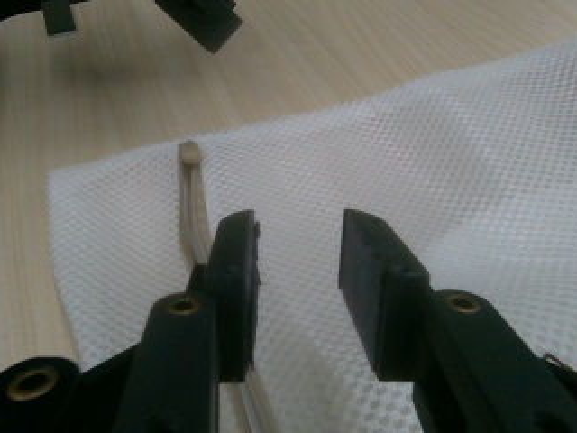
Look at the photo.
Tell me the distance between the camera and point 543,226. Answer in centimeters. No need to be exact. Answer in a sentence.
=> Point 543,226 sits about 19 cm away.
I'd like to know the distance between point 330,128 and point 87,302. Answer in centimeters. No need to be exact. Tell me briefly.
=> Looks like 16 cm.
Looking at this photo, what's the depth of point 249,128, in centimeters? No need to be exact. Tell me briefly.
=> 23 cm, roughly.
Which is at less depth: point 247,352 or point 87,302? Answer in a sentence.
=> Point 247,352 is closer to the camera.
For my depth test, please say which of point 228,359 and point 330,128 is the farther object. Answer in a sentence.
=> Point 330,128 is deeper.
